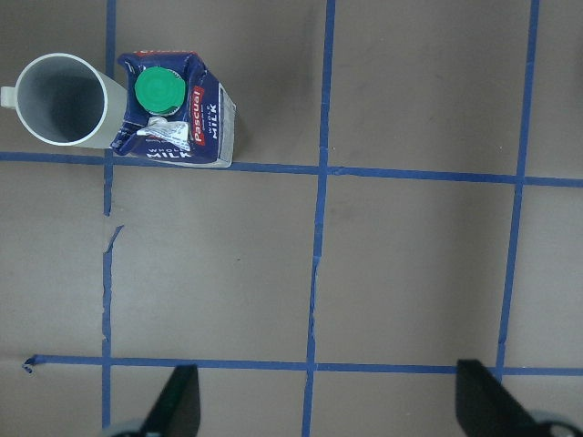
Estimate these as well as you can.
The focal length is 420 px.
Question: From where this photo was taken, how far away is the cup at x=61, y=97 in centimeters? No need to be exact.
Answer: 45 cm.

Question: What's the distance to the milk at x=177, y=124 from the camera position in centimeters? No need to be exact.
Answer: 30 cm.

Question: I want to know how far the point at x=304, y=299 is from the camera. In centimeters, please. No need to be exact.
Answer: 52 cm.

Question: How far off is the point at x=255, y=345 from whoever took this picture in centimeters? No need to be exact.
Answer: 52 cm.

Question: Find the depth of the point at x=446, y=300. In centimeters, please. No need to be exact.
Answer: 52 cm.

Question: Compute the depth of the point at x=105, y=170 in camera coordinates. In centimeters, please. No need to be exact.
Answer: 49 cm.

